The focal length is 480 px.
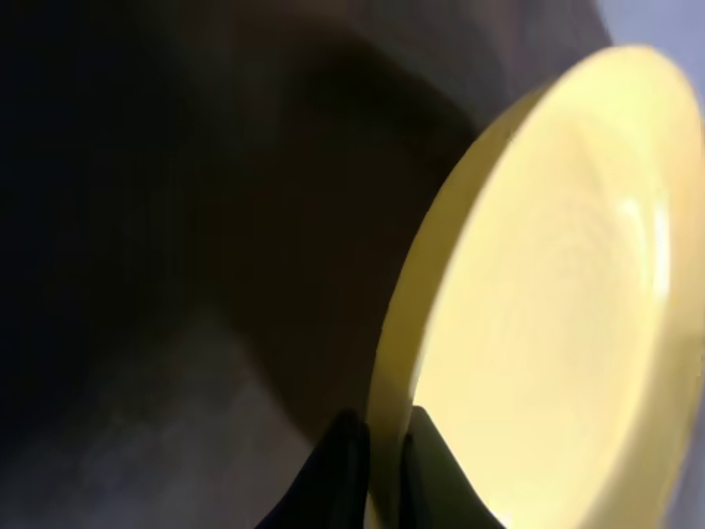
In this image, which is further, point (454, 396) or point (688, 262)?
point (688, 262)

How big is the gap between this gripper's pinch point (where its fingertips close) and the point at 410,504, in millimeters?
31

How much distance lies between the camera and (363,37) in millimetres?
154

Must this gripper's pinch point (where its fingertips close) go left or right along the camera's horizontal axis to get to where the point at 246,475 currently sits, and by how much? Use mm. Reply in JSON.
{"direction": "left", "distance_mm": 31}

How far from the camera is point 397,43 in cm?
16.8

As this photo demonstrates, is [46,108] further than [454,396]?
No

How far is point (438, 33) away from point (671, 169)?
0.101 meters

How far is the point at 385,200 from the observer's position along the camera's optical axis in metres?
0.169

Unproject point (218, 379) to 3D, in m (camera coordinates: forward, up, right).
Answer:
(0.118, -0.028, -0.033)

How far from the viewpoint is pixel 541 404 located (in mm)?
147

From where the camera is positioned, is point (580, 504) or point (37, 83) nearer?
point (37, 83)

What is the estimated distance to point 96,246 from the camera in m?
0.095

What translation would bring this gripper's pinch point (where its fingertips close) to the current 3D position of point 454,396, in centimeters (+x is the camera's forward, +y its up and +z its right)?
(2.1, 0.2, 2.1)

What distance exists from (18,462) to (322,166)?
99 mm

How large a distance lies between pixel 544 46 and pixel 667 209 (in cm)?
16.5

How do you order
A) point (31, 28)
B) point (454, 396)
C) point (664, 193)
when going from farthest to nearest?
1. point (664, 193)
2. point (454, 396)
3. point (31, 28)

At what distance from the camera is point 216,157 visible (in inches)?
4.53

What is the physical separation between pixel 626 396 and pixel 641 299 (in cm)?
4.0

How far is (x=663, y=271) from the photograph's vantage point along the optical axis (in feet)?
0.591

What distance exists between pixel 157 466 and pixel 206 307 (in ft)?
0.118

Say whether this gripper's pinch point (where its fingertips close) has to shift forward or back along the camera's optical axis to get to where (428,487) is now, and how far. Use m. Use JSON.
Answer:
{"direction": "back", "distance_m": 0.033}

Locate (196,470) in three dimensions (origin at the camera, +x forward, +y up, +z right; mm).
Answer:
(113, -49, -37)

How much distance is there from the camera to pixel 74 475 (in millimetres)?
93

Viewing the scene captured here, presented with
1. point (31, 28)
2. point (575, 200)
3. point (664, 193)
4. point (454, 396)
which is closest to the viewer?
point (31, 28)

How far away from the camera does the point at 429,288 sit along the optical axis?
3.28 inches

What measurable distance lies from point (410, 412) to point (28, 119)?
0.083m

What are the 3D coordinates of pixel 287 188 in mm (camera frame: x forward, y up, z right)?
(133, 21, -18)
